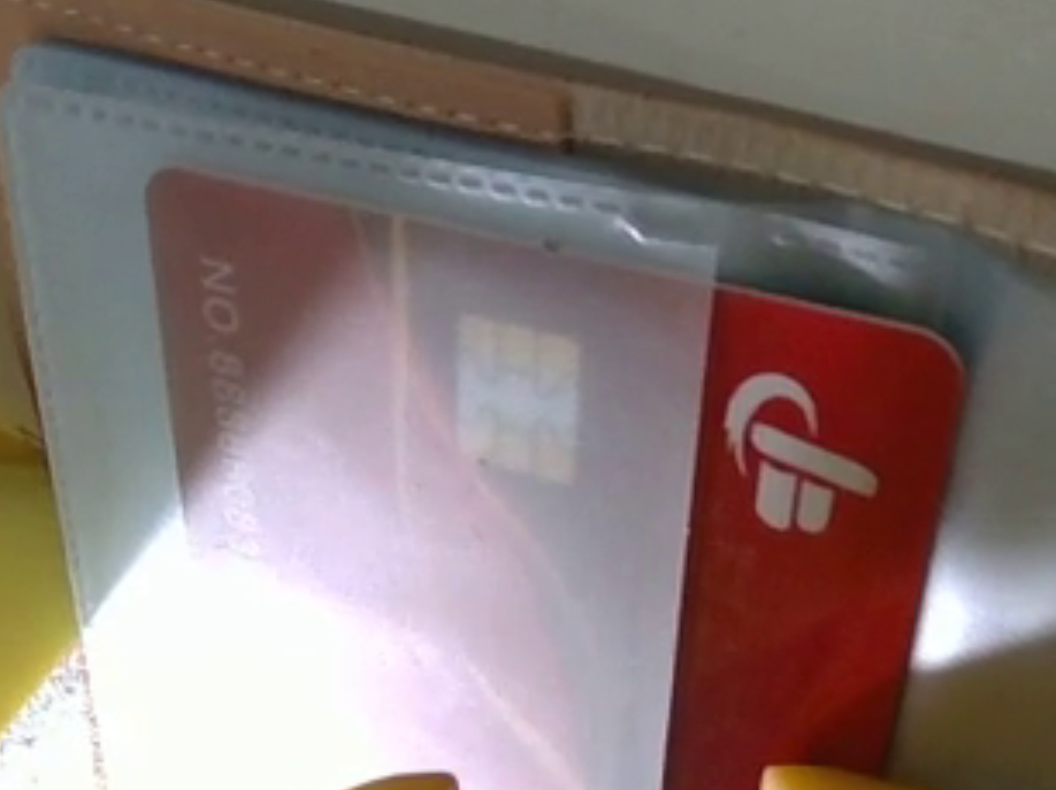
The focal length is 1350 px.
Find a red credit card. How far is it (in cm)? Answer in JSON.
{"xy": [833, 408], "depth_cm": 8.0}
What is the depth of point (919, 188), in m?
0.076
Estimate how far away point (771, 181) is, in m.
0.079
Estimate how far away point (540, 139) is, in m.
0.086
